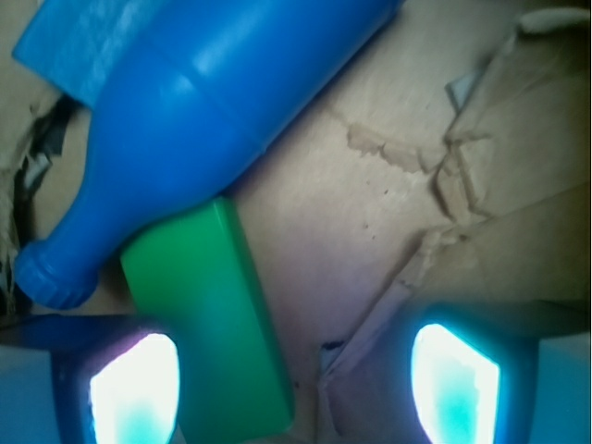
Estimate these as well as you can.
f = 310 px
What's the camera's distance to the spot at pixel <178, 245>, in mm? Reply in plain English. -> The spot at pixel <178, 245> appears at a camera distance of 71 mm.
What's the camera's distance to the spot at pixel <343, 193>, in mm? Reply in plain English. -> The spot at pixel <343, 193> appears at a camera distance of 83 mm.
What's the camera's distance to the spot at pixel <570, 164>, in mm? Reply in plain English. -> The spot at pixel <570, 164> appears at a camera distance of 77 mm.
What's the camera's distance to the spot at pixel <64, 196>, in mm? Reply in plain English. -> The spot at pixel <64, 196> appears at a camera distance of 85 mm.
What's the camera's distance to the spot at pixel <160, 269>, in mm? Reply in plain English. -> The spot at pixel <160, 269> appears at a camera distance of 72 mm.
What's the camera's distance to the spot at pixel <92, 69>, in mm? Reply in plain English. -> The spot at pixel <92, 69> appears at a camera distance of 63 mm.
